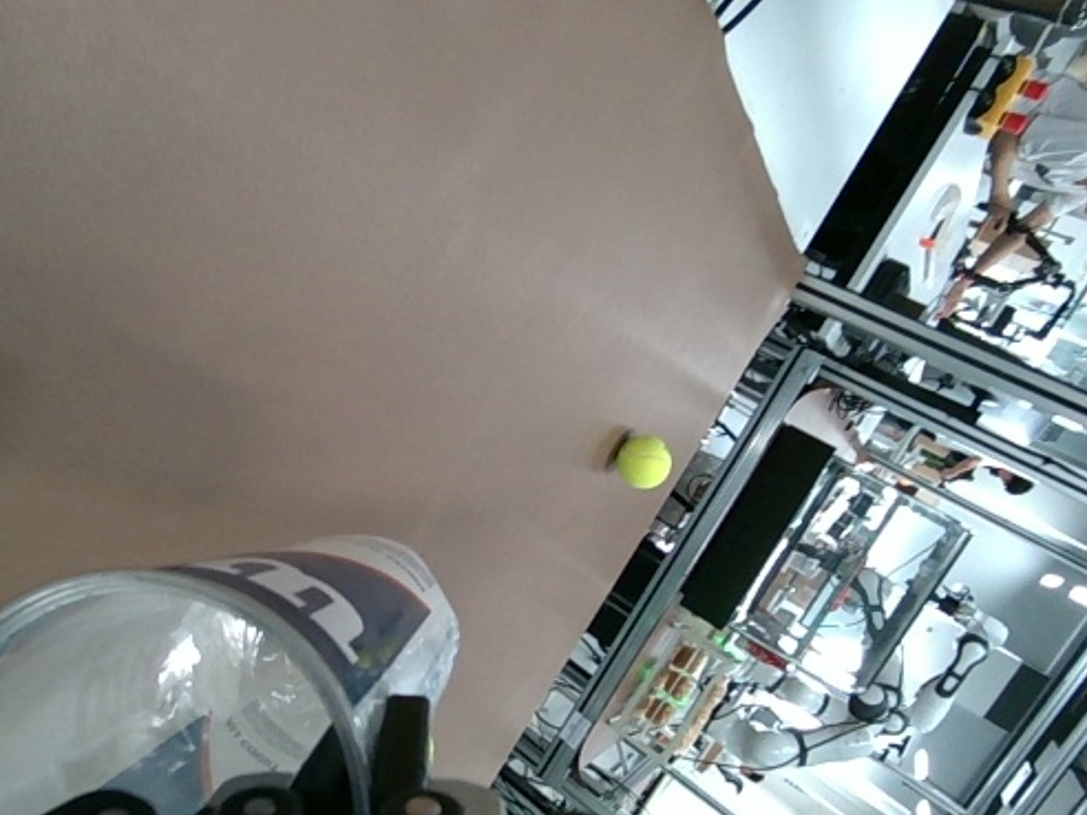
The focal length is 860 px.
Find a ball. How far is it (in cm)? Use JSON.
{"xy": [641, 464], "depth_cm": 106.6}
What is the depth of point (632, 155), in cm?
70.4
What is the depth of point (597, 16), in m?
0.56
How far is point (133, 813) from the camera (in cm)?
11.3
